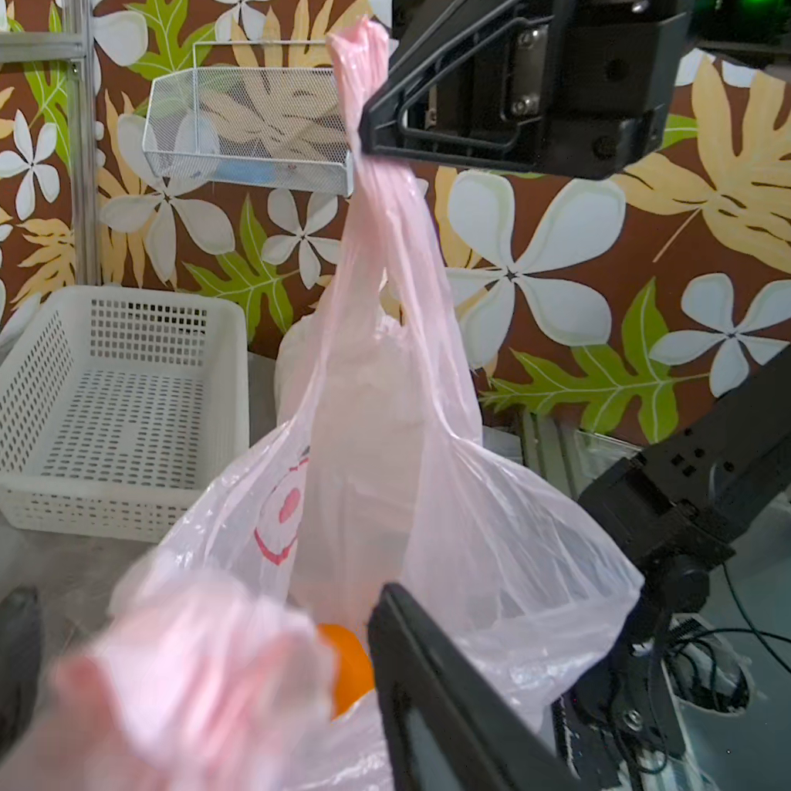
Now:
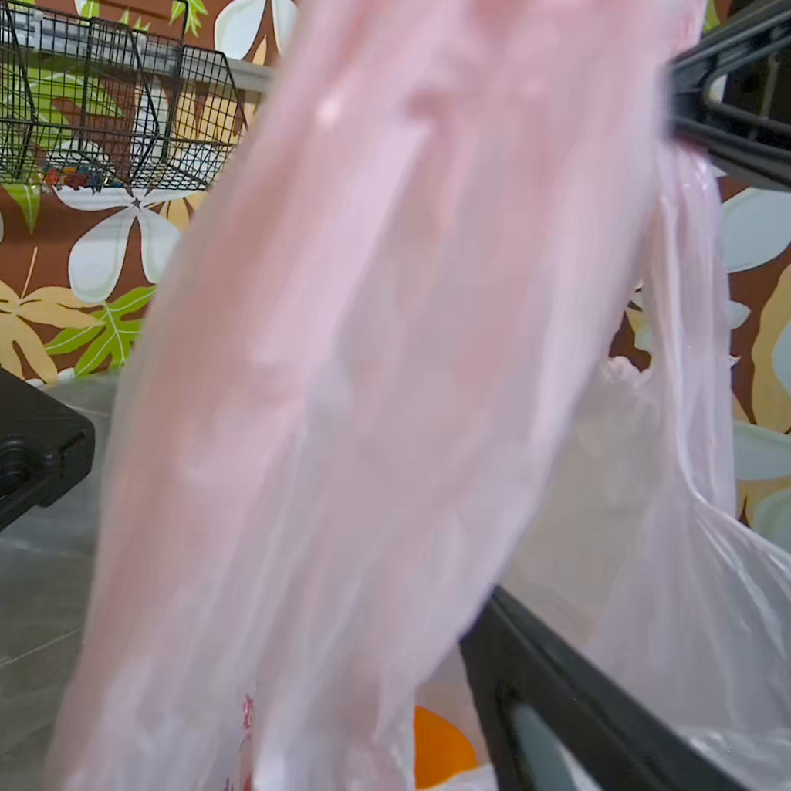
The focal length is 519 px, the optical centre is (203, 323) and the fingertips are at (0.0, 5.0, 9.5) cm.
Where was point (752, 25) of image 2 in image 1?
[421, 60]
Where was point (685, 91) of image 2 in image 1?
[386, 124]
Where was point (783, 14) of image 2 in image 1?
[440, 48]
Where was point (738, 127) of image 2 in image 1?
[425, 144]
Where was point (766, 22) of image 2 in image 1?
[430, 57]
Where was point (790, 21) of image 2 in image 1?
[445, 55]
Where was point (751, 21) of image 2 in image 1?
[419, 54]
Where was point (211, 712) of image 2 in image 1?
out of view
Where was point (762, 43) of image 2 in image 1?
[429, 75]
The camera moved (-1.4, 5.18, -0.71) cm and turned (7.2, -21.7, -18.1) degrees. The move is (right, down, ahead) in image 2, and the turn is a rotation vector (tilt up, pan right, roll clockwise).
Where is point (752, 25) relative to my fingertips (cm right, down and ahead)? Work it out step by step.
Same point in image 1: (421, 60)
Lens distortion: small
Corrected for the turn = (421, 60) rotated by (-7.2, 21.7, 18.1) degrees = (778, 204)
Shift in y = 204 - 25 = 179 px
Pixels from centre = 204 - 323 = -119 px
Depth = (focal length * move down - pixels from centre * move ahead) / shift = (519 * 5.18 - (-119) * (-0.71)) / 179 = (2688.42 - 84.49) / 179 = 2603.93 / 179 = 14.5 cm
Right of the camera: about 15.3 cm
Down from the camera: about -7.8 cm
From the fingertips = (right, down, depth) - fingertips = (15.3, -7.8, 14.5) - (0.0, 5.0, 9.5) = (15.3, -12.8, 5.0) cm
Between the fingers? no
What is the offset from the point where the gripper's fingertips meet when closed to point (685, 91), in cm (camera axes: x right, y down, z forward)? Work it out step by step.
Same point in image 1: (386, 124)
Lens distortion: small
Corrected for the turn = (386, 124) rotated by (-7.2, 21.7, 18.1) degrees = (701, 269)
Shift in y = 269 - 91 = 178 px
Pixels from centre = 269 - 323 = -54 px
Depth = (focal length * move down - pixels from centre * move ahead) / shift = (519 * 5.18 - (-54) * (-0.71)) / 178 = (2688.42 - 38.34) / 178 = 2650.08 / 178 = 14.9 cm
Right of the camera: about 13.8 cm
Down from the camera: about -6.3 cm
From the fingertips = (right, down, depth) - fingertips = (13.8, -6.3, 14.9) - (0.0, 5.0, 9.5) = (13.8, -11.3, 5.4) cm
Between the fingers? no
